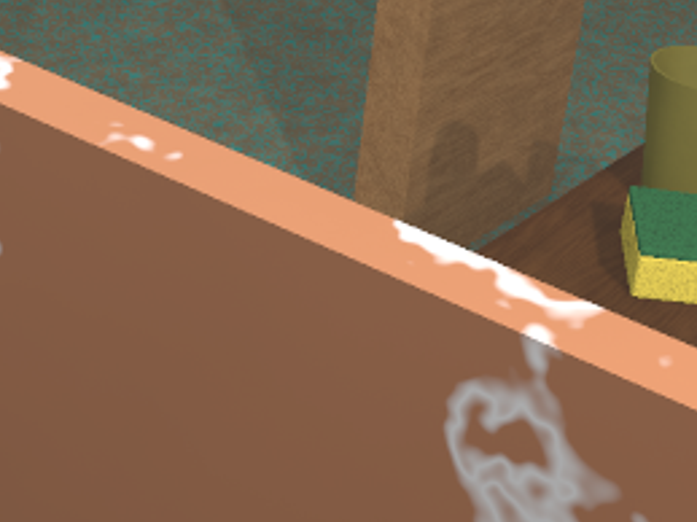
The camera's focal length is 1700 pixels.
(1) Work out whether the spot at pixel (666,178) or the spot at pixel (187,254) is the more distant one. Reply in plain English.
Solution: Looks like the spot at pixel (666,178).
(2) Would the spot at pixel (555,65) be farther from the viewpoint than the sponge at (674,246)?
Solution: Yes
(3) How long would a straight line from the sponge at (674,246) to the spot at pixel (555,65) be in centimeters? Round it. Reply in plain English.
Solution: My estimate is 175cm.
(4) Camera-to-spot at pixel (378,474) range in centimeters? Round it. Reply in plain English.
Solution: Looks like 36cm.
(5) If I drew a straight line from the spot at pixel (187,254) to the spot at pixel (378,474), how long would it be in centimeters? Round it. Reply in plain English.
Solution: About 6cm, straight-line.
